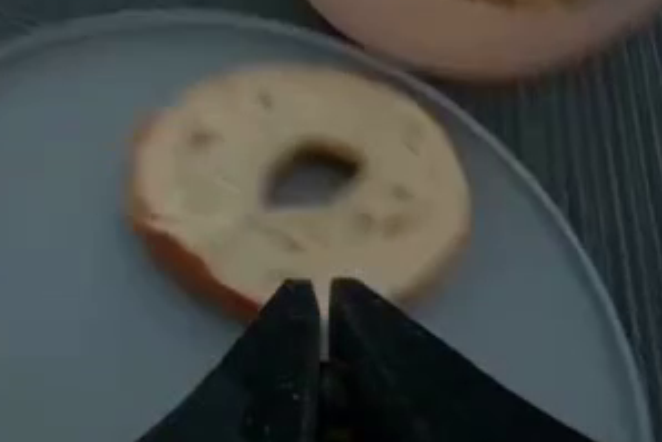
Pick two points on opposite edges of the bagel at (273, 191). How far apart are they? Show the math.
Actual span ≈ 11.2 cm
Opposite edges: (131, 204), (463, 176)
Apparent span = sqrt((463 - 131)^2 + (204 - 176)^2) = 333 px
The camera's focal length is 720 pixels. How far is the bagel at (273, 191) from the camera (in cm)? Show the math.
Depth = focal length * actual span / apparent span = 720 * 11.2 / 333 = 24.2 cm
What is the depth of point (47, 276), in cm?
23.4
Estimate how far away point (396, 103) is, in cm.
25.7
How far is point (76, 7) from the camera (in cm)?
28.7
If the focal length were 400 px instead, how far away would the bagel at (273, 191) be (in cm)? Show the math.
Depth = focal length * actual span / apparent span = 400 * 11.2 / 333 = 13.5 cm
